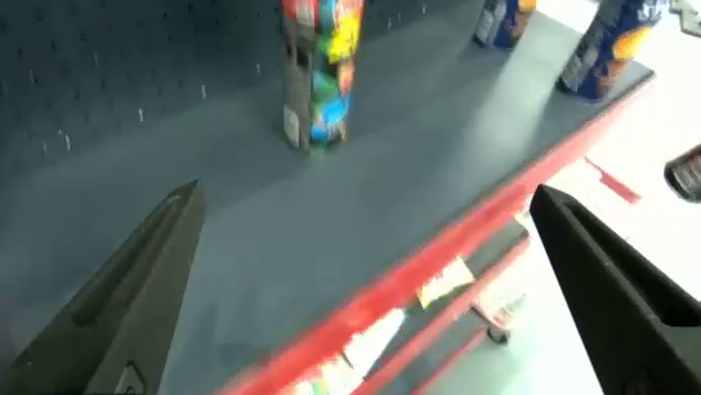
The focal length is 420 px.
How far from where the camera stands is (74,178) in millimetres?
402

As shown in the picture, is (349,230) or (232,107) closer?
(349,230)

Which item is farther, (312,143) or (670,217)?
(670,217)

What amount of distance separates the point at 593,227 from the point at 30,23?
420 millimetres

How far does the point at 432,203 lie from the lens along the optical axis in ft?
1.372

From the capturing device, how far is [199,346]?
306mm

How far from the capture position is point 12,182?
394mm

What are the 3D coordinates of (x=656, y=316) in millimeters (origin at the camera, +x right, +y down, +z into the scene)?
(58, 23, 81)

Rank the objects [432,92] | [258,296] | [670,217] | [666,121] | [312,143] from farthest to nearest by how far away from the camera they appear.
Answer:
[666,121]
[670,217]
[432,92]
[312,143]
[258,296]

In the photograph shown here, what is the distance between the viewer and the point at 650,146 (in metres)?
2.048

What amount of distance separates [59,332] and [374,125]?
1.437ft

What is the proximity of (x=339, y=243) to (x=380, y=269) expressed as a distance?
0.044m

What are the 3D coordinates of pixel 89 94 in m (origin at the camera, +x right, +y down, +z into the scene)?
(-0.249, -0.098, 0.402)

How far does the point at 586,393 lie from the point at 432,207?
3.833ft

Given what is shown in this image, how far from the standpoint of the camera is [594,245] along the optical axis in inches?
3.98

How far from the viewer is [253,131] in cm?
46.6

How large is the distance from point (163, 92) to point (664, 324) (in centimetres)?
47.0

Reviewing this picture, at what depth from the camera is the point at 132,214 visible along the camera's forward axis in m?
0.380

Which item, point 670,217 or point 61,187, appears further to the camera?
point 670,217

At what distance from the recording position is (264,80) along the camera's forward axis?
0.524 m

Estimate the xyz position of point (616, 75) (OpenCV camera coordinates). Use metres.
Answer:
(0.328, -0.150, 0.536)

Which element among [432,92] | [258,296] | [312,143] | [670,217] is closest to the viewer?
[258,296]
